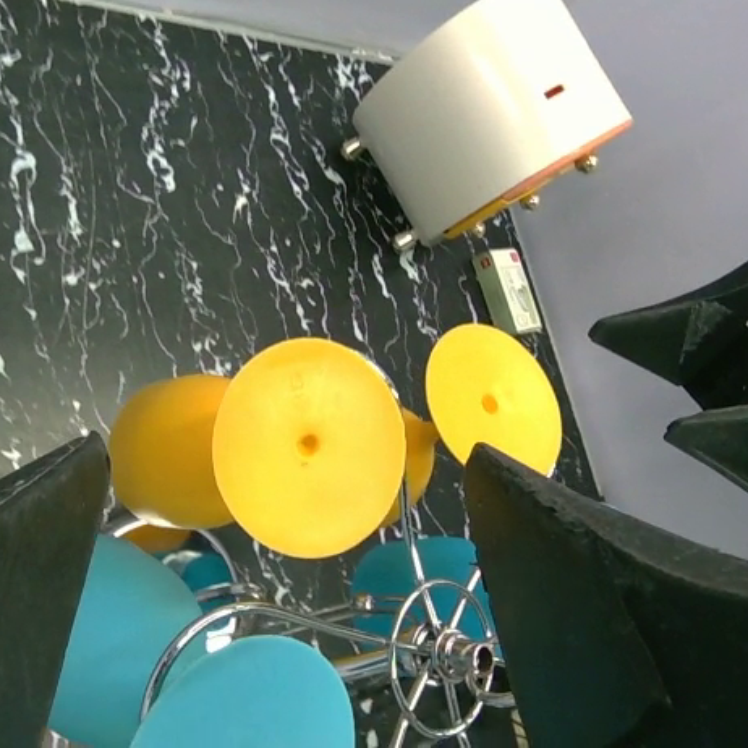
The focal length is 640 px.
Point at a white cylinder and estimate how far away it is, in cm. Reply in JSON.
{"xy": [504, 96], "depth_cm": 57.6}
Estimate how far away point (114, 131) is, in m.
0.597
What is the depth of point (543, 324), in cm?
88.8
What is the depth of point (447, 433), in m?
0.261
